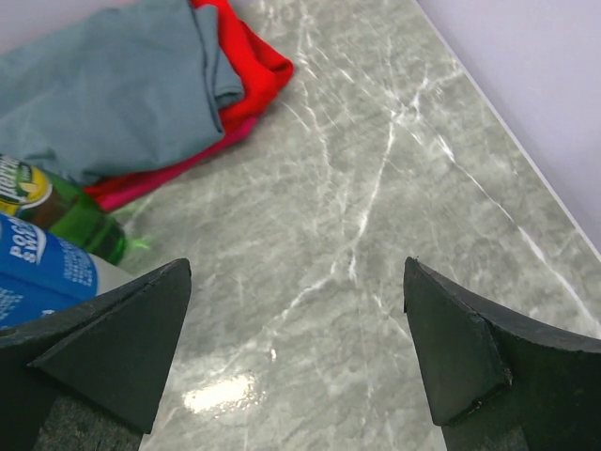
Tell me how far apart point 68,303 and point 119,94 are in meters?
0.234

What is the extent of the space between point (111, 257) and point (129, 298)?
253 mm

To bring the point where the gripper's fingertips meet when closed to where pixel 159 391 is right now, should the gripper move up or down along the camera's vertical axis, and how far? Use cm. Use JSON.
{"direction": "down", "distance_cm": 3.7}

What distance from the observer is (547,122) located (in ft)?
1.065

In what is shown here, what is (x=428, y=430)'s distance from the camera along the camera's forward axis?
248 mm

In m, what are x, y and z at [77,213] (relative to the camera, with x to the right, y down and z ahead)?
(-0.175, -0.007, 0.278)

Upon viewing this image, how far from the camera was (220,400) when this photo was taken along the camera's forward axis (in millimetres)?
275

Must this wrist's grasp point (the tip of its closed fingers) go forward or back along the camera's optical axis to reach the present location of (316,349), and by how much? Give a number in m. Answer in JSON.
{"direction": "forward", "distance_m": 0.131}

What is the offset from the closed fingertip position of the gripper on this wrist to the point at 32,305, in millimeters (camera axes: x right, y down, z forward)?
(-131, 23, 32)

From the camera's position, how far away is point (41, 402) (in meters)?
0.069

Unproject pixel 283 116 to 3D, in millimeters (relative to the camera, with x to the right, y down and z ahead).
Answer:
(-25, -110, 383)

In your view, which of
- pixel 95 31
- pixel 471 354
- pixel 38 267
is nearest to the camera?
pixel 471 354

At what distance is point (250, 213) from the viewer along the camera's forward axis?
0.339 metres

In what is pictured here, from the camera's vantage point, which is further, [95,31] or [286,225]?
[95,31]

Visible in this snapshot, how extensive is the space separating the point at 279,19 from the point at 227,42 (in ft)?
0.337

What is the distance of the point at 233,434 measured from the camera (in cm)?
26.4

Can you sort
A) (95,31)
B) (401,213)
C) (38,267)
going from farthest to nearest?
(95,31), (401,213), (38,267)

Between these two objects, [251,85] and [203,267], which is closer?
[203,267]

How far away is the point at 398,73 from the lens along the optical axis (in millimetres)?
387

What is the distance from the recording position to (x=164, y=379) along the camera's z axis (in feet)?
0.409

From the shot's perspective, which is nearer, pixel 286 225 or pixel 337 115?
pixel 286 225

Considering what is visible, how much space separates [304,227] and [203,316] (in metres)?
0.113

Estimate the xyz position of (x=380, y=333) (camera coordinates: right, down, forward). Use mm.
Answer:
(56, 83, 280)

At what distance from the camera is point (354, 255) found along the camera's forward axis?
0.309 m

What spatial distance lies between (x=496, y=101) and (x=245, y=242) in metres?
0.286

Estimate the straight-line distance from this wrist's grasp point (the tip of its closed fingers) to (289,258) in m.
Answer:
0.167

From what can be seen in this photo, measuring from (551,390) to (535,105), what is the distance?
35.0 centimetres
